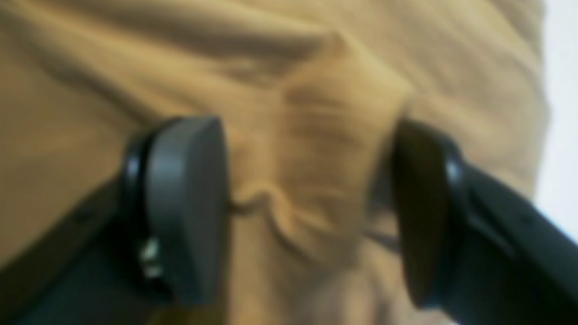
Which one's nearer, point (221, 28) or point (406, 5)? -> Point (221, 28).
does the camera sit more than 4 inches from point (469, 21)
(yes/no) -> Yes.
Is the camera more than 3 inches away from point (424, 42)? (yes/no) -> Yes.
Find the distance between point (446, 52) and the camera. -> 5.9 inches.
How far is point (221, 28) away from point (469, 21)? -> 3.5 inches.
